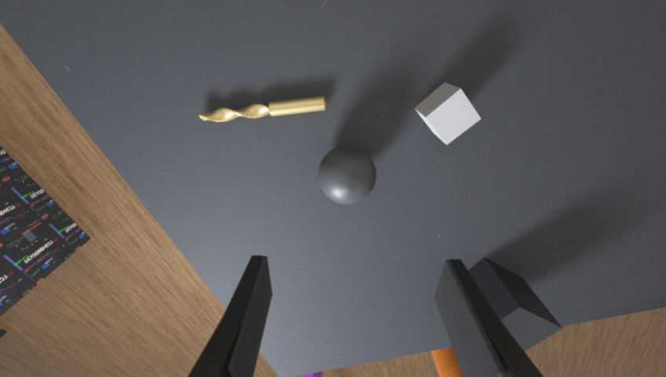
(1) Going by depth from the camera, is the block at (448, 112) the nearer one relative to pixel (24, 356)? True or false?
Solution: true
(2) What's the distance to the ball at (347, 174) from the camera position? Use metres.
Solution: Approximately 0.177 metres.
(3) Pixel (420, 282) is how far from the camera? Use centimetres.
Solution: It's roughly 28.7 centimetres from the lens.
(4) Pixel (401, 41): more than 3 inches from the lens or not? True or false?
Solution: true
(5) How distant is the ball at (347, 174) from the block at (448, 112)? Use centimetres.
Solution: I get 7.5 centimetres.
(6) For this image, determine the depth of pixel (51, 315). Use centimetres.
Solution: Somewhere near 155.1 centimetres.
